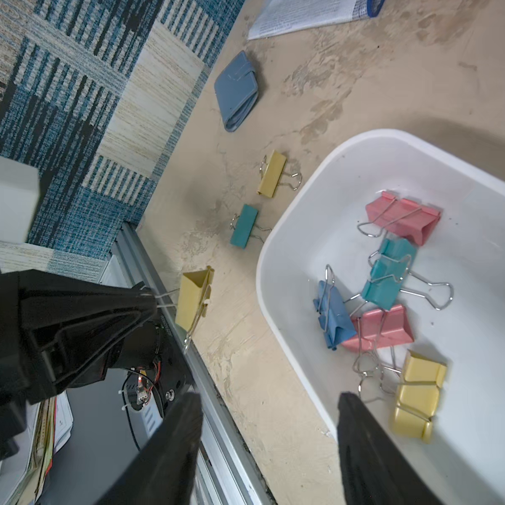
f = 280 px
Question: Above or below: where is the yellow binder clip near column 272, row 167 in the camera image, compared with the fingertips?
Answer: Above.

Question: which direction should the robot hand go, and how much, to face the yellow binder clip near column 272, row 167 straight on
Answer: Right: 0.2 centimeters, up: 1.6 centimeters.

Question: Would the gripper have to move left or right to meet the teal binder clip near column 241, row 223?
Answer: Left.

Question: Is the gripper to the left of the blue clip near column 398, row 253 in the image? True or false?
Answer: True.

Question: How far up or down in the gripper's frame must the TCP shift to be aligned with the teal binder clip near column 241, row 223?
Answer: Down: 4.6 centimeters.

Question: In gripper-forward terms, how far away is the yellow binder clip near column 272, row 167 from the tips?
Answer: 29.2 centimeters.

